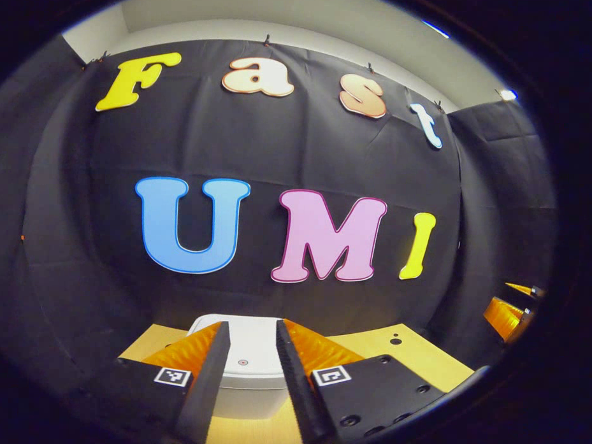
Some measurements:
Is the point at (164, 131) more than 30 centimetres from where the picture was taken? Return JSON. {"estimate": true}
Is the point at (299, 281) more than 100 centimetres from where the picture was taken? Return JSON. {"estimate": false}
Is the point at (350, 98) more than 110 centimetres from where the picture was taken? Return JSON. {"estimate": false}
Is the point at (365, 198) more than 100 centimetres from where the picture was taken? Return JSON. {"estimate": false}
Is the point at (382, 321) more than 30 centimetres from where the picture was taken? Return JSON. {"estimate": true}
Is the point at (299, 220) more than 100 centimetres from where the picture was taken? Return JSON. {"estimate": false}
